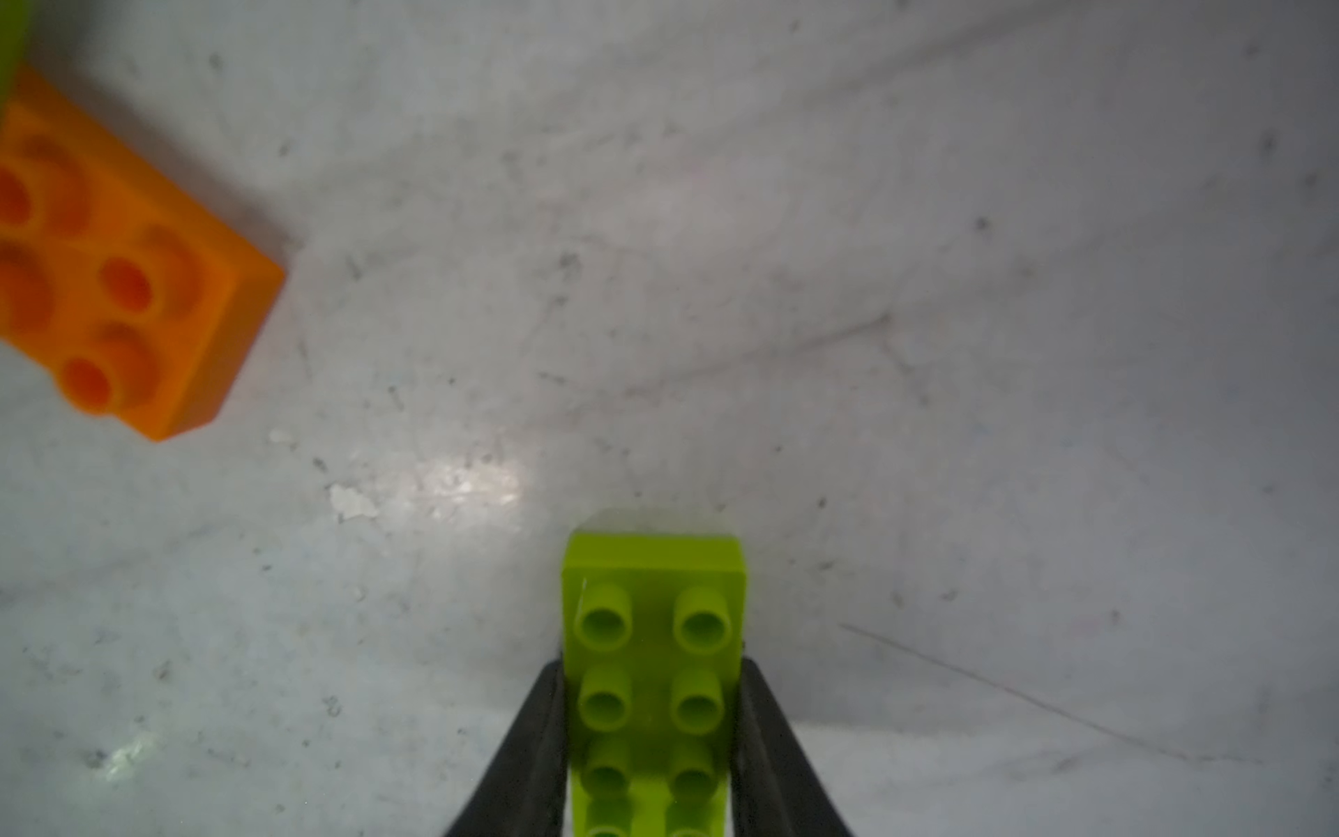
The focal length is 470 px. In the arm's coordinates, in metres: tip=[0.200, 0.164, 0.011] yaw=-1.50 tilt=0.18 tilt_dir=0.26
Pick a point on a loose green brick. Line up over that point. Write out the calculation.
Loose green brick: pixel (653, 572)
Spot straight below the gripper: (660, 687)
Offset right in the image ≈ -0.001 m
Offset up in the image ≈ 0.031 m
Image right, in the arm's axes = (cos(yaw), sin(yaw)) = (cos(-1.50), sin(-1.50)) = (0.071, -0.997)
Image up, in the arm's axes = (-sin(yaw), cos(yaw)) = (0.997, 0.071)
Move = offset right × image right + offset up × image up = -0.001 × (0.071, -0.997) + 0.031 × (0.997, 0.071) = (0.031, 0.003) m
Target = tip + move = (0.200, 0.164) + (0.031, 0.003) = (0.231, 0.167) m
Length of the move = √(0.031² + 0.003²) = 0.031 m
Already lined up (within 0.02 m)? 0.031 ≥ 0.02, so no
